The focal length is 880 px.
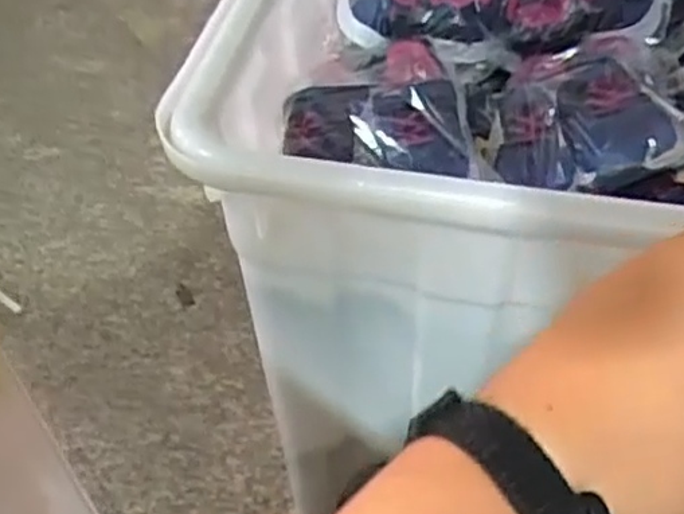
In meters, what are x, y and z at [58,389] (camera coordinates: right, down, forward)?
(-0.435, 0.203, 1.318)

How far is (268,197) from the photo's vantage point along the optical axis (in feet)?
2.121

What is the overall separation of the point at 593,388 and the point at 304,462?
74.5 cm

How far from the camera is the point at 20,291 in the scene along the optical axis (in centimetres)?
149.3

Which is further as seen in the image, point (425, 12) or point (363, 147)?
point (425, 12)

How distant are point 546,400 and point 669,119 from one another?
0.613 metres

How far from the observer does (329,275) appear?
0.762 metres

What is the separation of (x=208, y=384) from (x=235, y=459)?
147mm

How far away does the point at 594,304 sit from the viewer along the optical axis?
0.315 meters

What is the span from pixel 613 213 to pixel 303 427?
473mm

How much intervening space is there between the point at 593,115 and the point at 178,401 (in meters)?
0.753

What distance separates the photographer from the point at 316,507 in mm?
1047

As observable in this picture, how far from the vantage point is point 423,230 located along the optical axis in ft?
2.203

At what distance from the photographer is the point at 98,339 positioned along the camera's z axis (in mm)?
1370

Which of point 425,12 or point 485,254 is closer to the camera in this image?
point 485,254

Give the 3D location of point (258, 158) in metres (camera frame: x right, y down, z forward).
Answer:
(-0.063, -0.074, 0.659)

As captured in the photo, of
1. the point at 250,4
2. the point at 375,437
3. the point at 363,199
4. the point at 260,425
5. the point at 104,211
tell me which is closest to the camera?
the point at 363,199

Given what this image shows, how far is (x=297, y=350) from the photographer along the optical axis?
872 millimetres

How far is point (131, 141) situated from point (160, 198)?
6.22 inches

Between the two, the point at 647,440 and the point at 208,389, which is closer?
the point at 647,440

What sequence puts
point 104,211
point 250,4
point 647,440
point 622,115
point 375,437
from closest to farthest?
point 647,440, point 622,115, point 375,437, point 250,4, point 104,211

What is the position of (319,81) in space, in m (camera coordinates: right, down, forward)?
(-0.025, -0.188, 0.939)

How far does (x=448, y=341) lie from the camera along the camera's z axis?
2.615 feet
